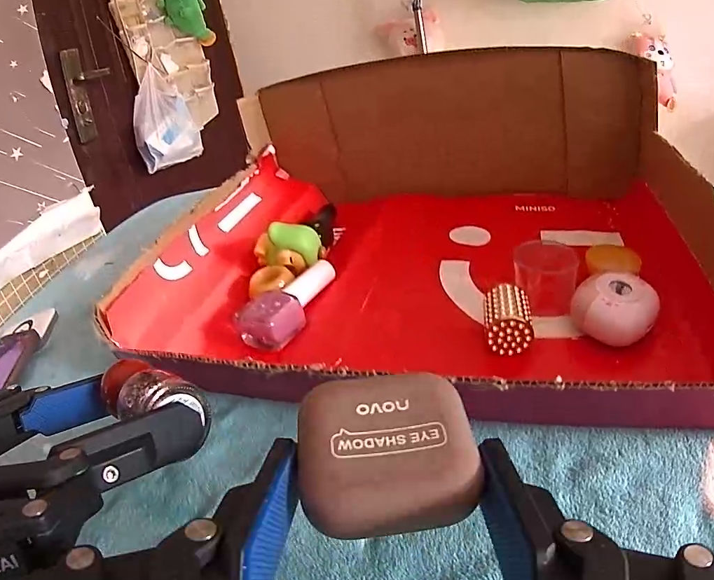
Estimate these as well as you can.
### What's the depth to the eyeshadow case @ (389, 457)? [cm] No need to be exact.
10 cm

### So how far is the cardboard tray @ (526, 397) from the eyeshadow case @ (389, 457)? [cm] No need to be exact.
8 cm

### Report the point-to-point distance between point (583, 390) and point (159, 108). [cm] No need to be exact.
119 cm

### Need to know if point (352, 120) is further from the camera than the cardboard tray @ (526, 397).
yep

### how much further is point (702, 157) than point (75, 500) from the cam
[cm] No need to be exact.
98 cm

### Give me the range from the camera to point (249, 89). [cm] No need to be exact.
147 cm

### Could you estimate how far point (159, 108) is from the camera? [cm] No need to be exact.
100 cm

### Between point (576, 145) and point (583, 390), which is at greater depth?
point (576, 145)

